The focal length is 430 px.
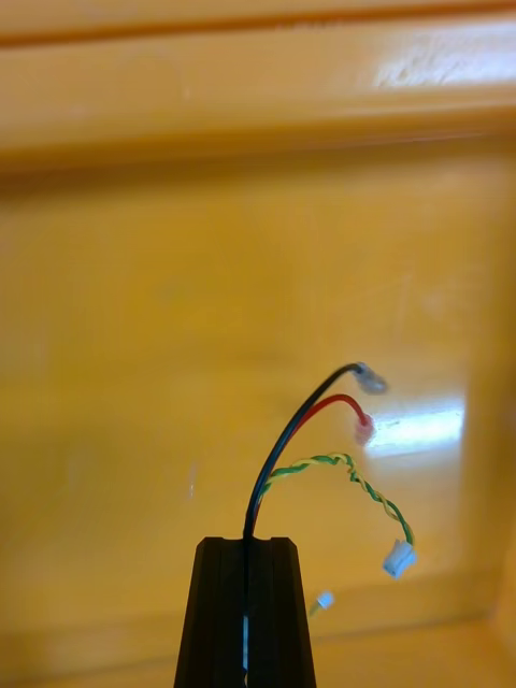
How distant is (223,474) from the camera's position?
0.639 ft

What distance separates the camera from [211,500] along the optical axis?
0.658ft

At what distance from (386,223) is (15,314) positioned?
0.139m

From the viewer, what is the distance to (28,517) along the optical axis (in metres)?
0.195

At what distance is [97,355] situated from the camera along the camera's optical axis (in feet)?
0.537

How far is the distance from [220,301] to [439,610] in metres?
0.239

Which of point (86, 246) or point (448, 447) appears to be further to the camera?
point (448, 447)

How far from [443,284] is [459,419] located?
0.226ft

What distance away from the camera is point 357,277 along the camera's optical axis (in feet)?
0.528

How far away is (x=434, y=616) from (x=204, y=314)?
0.242 meters

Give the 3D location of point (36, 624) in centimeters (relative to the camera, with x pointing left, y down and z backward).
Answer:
(11.4, 15.1, -22.6)

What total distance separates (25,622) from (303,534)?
157mm

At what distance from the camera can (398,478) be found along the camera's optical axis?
0.207 m

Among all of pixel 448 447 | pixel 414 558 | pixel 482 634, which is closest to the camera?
pixel 448 447

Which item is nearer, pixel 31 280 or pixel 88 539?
pixel 31 280

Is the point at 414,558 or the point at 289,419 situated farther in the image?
the point at 414,558

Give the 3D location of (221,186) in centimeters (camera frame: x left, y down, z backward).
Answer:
(0.9, -5.3, -14.3)

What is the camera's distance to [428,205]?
152 millimetres

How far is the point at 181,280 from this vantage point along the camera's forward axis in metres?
0.155

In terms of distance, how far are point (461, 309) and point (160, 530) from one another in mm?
170

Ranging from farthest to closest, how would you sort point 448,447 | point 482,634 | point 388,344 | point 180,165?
point 482,634 → point 448,447 → point 388,344 → point 180,165

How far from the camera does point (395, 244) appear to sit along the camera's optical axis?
157 mm

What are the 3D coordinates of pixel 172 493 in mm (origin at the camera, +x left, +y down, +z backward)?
(35, 70, -197)
